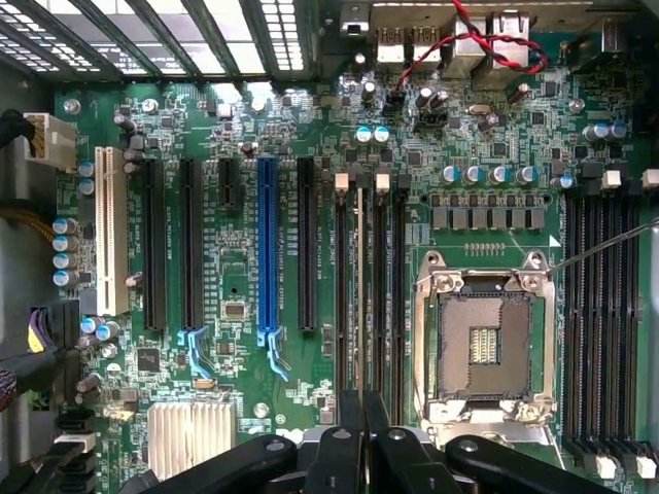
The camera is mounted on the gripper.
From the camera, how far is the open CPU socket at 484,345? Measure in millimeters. 219 millimeters
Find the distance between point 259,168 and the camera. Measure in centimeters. 21.0 centimeters
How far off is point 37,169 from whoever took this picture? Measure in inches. 8.3 inches
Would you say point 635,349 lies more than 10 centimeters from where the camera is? yes
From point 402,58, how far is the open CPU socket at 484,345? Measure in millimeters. 156 millimeters
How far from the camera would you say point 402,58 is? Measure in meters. 0.199 meters
